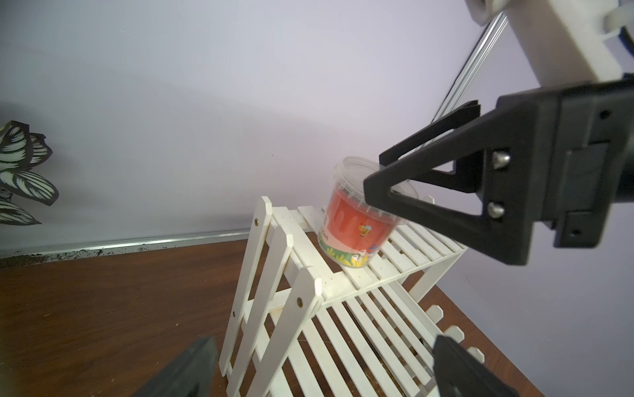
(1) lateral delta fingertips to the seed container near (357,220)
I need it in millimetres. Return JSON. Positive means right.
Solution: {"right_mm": 27}
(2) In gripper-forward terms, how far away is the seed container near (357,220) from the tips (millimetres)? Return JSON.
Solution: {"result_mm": 70}
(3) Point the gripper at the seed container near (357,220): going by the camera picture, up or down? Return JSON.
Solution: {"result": "up"}
